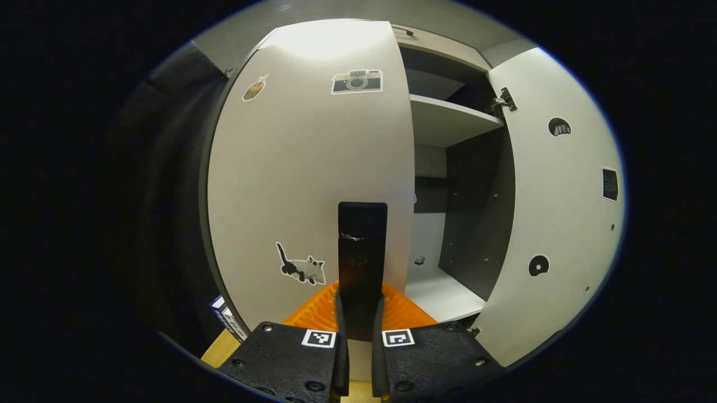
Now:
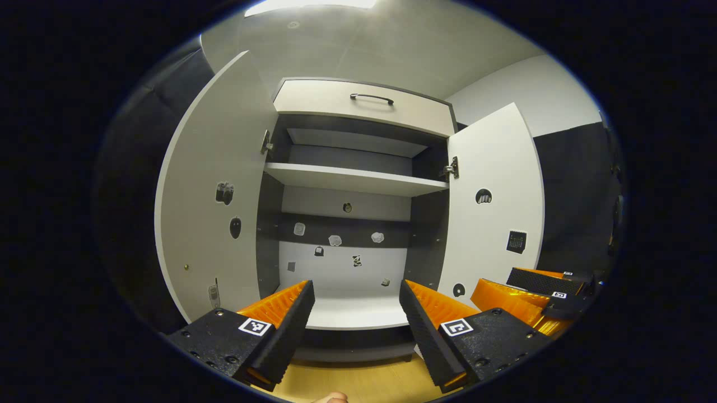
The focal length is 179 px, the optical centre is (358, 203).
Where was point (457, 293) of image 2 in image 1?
[535, 270]
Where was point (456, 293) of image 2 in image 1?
[534, 270]
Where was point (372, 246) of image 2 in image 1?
hidden
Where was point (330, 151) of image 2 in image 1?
hidden
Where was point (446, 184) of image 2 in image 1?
[500, 120]
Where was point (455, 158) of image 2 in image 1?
[504, 89]
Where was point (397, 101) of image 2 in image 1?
[417, 34]
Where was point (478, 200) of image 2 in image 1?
[554, 132]
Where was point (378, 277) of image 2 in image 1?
[413, 253]
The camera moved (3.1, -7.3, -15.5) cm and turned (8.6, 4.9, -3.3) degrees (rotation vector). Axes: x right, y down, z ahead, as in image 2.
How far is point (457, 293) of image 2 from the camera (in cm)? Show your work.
In image 1: (535, 270)
Lens distortion: too large to triangulate
Estimated depth ≈ 31.4 cm
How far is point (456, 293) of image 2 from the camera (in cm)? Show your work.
In image 1: (534, 270)
Lens distortion: too large to triangulate
Estimated depth ≈ 31.6 cm
